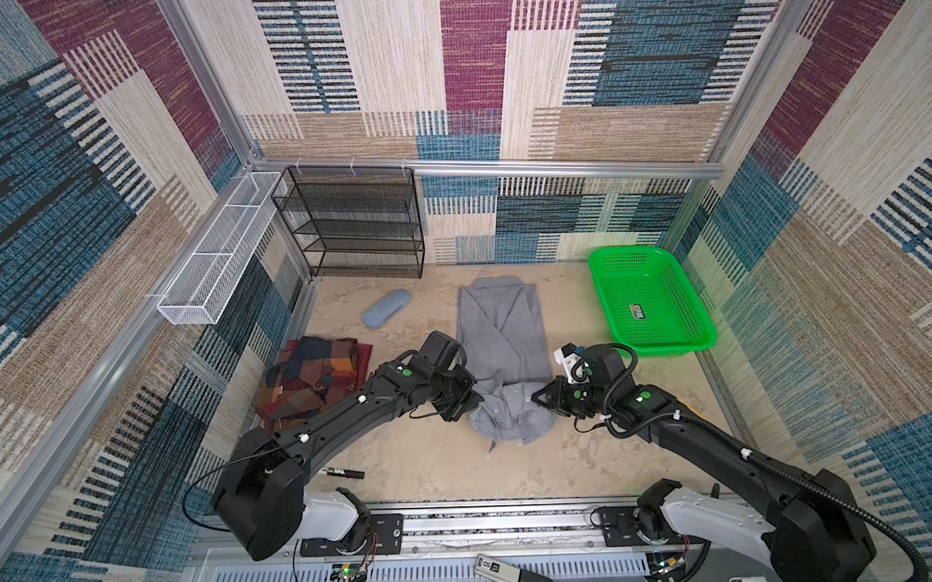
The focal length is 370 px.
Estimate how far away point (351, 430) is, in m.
0.504
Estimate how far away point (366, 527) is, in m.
0.678
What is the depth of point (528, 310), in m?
1.092
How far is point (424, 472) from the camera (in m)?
0.831
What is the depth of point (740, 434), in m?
0.926
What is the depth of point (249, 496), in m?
0.434
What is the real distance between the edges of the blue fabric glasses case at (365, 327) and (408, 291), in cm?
17.2
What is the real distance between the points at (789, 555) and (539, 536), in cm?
43.9
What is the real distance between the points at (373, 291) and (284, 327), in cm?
28.9
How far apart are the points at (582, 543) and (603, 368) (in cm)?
38.8
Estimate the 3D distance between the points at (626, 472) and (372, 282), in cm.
88.8
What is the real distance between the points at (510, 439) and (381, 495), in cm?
30.6
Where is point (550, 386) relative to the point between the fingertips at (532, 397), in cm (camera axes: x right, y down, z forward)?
3.0, -3.4, -4.2
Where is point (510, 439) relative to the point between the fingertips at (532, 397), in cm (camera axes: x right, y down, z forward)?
-4.9, 9.1, -0.3
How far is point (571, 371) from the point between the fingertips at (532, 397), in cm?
11.5
